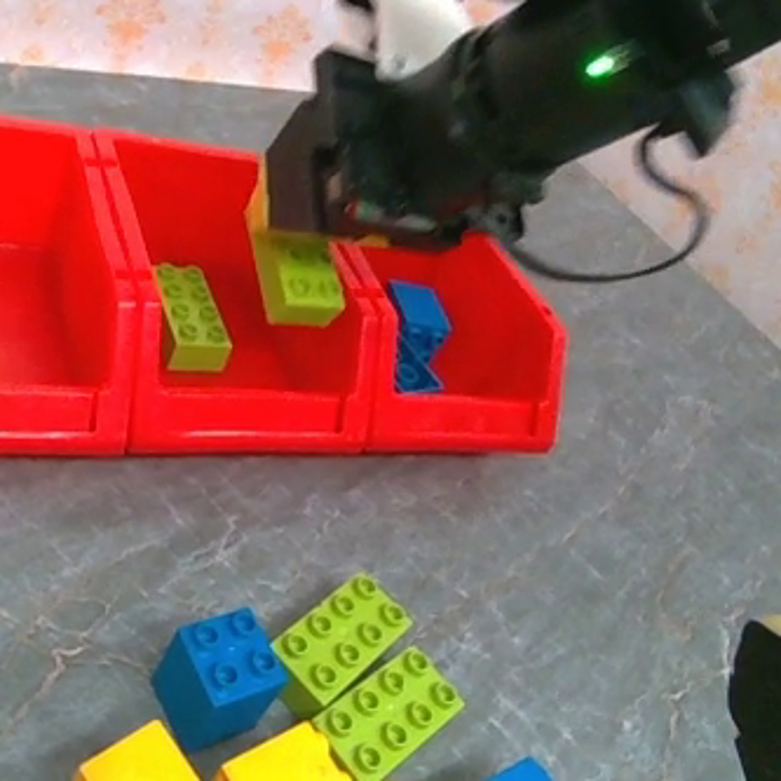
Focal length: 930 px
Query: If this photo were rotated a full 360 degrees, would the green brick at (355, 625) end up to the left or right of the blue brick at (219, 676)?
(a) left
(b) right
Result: (b) right
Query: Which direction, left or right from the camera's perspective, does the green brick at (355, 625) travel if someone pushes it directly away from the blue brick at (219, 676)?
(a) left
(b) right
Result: (b) right
